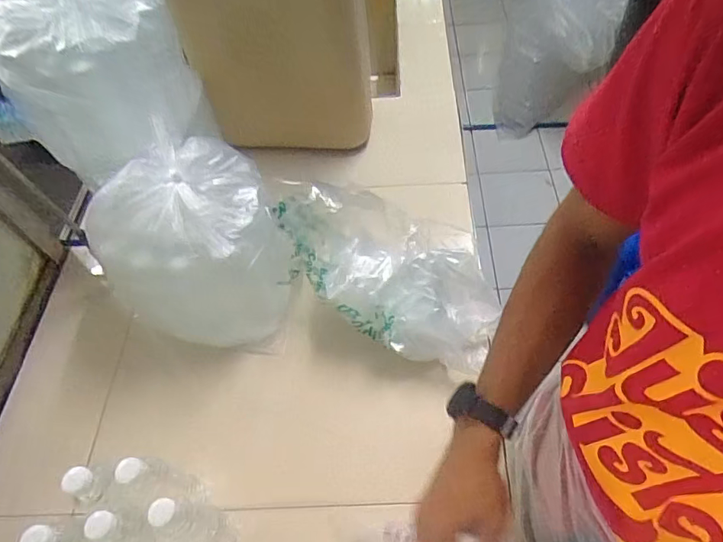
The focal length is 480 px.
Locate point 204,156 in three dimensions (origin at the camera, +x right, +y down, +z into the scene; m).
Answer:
(-0.219, -0.158, 0.723)

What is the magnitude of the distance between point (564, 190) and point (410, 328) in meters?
1.78

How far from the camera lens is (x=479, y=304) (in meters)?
0.73

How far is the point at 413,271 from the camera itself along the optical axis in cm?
70.7

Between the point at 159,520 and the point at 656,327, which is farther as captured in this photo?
the point at 159,520

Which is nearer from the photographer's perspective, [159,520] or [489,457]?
[489,457]

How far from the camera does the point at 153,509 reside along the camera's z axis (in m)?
0.49

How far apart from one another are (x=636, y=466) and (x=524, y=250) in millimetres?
1693

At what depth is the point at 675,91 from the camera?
239 mm

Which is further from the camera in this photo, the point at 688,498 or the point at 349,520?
the point at 349,520

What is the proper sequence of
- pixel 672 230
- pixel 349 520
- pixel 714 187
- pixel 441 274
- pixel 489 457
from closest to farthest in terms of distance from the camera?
pixel 714 187, pixel 672 230, pixel 489 457, pixel 349 520, pixel 441 274

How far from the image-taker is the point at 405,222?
2.677ft

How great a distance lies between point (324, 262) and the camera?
0.79 metres

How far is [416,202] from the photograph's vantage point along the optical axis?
0.99 metres

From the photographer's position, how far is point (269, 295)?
79.3 cm

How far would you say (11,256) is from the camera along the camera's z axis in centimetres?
85.2

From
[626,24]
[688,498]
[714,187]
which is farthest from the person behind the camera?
[626,24]

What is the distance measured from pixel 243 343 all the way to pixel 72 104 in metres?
0.41

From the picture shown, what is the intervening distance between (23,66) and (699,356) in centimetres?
82.7

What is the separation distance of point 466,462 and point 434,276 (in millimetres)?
325

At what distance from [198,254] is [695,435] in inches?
23.74

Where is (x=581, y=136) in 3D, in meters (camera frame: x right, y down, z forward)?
(0.156, -0.094, 0.341)

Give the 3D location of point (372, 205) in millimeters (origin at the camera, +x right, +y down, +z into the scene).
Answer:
(19, -100, 775)
